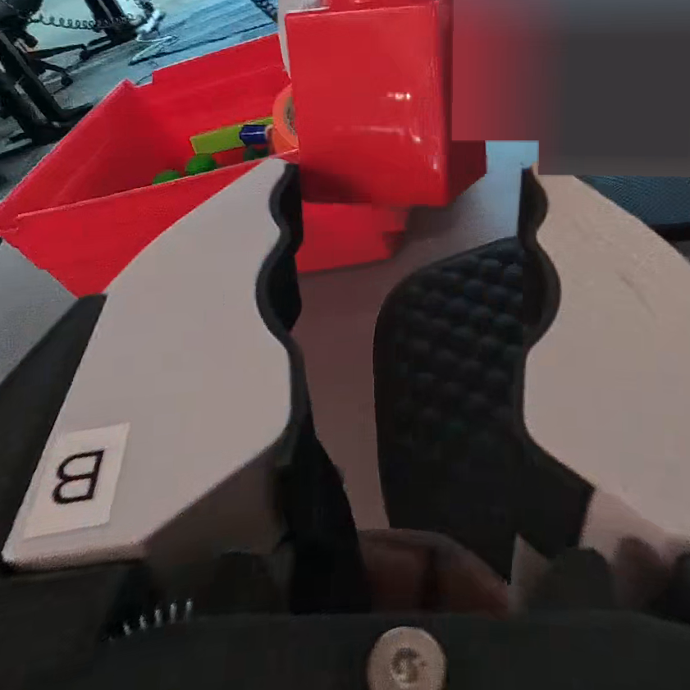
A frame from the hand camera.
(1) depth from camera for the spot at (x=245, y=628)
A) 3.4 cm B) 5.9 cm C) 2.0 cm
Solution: B
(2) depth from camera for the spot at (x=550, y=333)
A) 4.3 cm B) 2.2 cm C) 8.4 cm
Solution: C
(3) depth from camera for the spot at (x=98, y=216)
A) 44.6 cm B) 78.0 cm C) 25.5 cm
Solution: A
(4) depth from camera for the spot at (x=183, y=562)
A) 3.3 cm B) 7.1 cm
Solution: B
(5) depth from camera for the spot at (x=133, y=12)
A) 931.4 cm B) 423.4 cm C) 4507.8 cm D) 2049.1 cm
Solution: B
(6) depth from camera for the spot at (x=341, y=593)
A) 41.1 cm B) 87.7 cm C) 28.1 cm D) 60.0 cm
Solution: C
